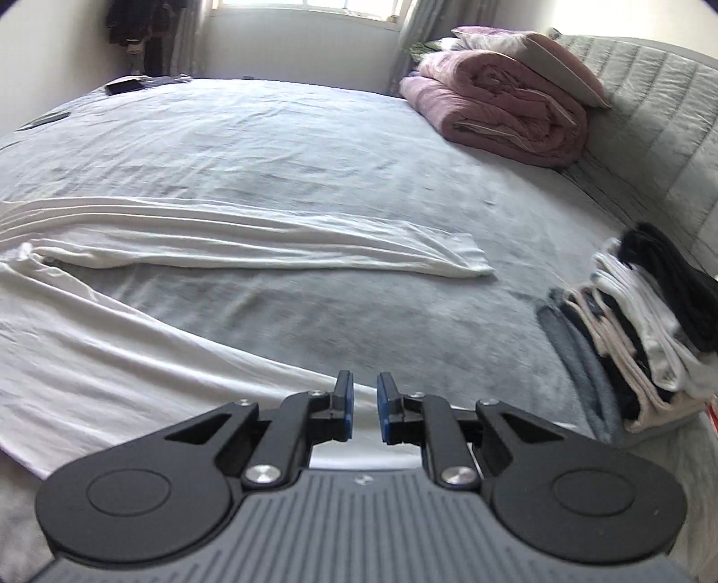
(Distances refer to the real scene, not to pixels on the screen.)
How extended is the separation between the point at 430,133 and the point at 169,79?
1245mm

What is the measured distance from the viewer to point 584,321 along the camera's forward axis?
0.271 meters

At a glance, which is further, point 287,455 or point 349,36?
point 349,36

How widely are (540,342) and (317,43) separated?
8.225 feet

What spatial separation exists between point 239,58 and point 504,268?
100.20 inches

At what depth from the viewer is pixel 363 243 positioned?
1.102 ft

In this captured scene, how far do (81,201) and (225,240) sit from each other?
239mm

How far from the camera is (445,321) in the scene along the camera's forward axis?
0.279m

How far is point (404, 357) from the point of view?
0.793 ft

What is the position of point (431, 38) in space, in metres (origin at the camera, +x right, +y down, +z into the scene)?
(0.497, -1.809, 1.772)

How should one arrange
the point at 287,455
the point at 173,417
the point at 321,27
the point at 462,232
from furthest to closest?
1. the point at 321,27
2. the point at 462,232
3. the point at 173,417
4. the point at 287,455

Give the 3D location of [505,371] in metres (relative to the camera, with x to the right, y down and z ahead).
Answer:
(0.117, 0.060, 0.249)

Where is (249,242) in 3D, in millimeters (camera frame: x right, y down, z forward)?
(-108, -54, 309)

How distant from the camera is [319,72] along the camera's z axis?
202.0cm

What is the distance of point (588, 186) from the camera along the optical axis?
792 mm

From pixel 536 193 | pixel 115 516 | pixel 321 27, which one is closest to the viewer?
pixel 115 516

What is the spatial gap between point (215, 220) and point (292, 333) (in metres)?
0.170

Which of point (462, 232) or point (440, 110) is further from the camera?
point (440, 110)

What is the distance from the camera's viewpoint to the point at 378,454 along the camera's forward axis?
18.2 cm

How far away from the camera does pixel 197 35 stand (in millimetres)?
1617

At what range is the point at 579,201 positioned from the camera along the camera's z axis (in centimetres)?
69.7

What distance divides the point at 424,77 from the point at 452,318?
3.874 feet
